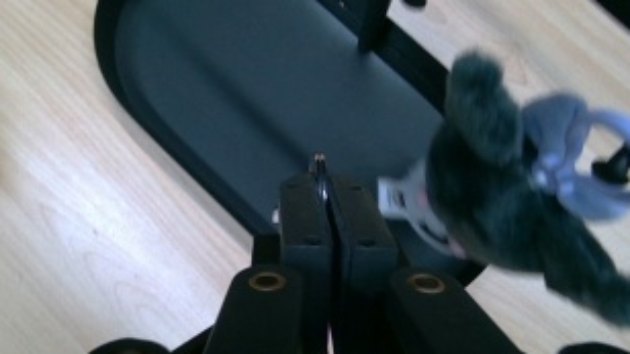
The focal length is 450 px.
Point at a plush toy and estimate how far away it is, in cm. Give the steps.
Location: (500, 201)
Endpoints: (507, 266), (580, 99)
Size in pixels = sqrt((580 - 507)**2 + (266 - 99)**2) = 182 px
True size ~ 6.5 cm
Depth = focal length * true size / size in pixels = 450 * 6.5 / 182 = 16.1 cm
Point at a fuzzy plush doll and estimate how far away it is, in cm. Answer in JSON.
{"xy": [514, 230], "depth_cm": 15.8}
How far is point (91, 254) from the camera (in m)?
0.30
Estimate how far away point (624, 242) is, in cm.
28.3
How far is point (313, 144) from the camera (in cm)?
29.6
